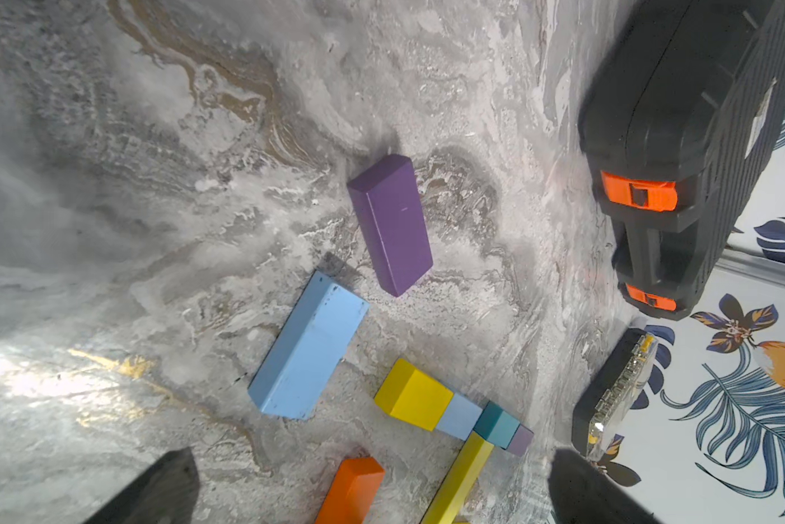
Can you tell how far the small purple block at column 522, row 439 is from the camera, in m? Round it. 0.40 m
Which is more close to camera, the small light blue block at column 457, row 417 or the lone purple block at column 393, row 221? The lone purple block
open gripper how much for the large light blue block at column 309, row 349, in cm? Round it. 3 cm
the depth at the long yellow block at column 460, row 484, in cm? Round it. 33 cm
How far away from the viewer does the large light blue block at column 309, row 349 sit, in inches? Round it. 7 in
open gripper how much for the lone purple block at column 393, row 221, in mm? 32 mm
